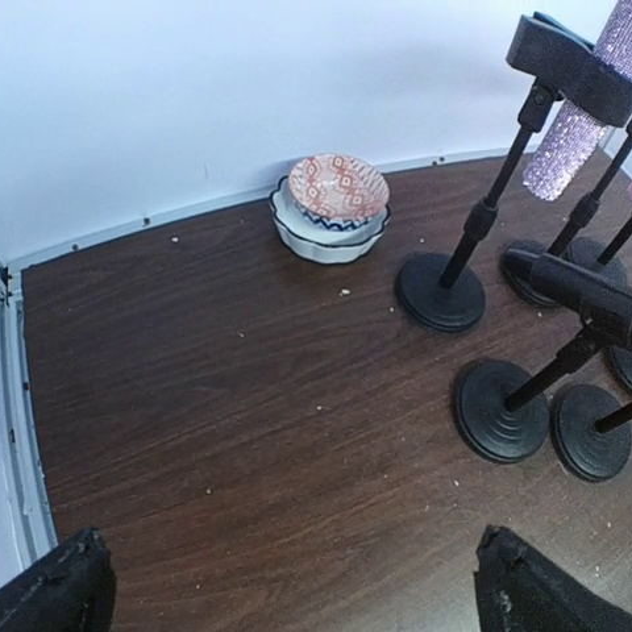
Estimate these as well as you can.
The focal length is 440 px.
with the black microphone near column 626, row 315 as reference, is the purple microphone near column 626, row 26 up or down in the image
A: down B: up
B
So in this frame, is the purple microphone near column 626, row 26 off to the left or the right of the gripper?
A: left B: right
B
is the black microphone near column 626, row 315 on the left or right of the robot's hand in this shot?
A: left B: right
B
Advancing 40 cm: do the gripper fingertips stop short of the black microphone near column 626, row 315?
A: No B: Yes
A
